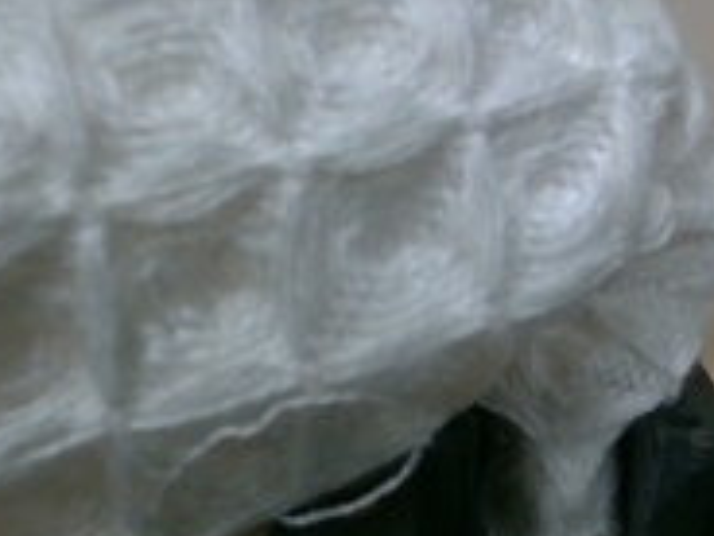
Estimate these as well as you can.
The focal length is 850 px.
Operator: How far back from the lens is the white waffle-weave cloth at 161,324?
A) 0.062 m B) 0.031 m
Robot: A) 0.062 m
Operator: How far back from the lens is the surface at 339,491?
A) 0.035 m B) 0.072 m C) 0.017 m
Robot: B) 0.072 m
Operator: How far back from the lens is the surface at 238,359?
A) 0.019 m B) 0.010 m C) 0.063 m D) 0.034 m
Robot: C) 0.063 m
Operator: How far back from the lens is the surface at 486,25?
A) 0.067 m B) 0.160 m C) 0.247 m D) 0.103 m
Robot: A) 0.067 m
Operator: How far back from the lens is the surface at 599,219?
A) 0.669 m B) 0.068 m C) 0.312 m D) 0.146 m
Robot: B) 0.068 m
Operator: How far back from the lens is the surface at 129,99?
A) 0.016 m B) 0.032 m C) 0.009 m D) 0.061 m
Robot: D) 0.061 m
